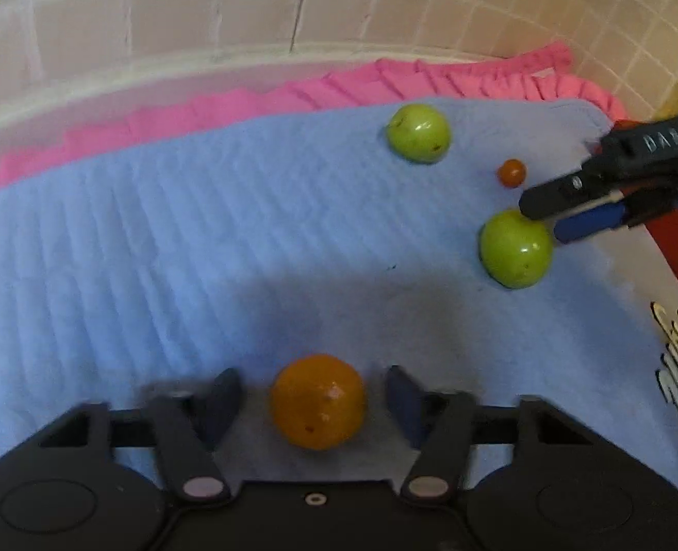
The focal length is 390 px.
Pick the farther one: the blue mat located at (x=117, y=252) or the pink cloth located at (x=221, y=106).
pink cloth

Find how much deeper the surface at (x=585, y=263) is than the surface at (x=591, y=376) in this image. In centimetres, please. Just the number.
7.0

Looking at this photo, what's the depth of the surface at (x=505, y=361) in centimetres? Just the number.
20.2

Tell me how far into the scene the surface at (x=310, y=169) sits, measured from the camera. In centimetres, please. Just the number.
25.0

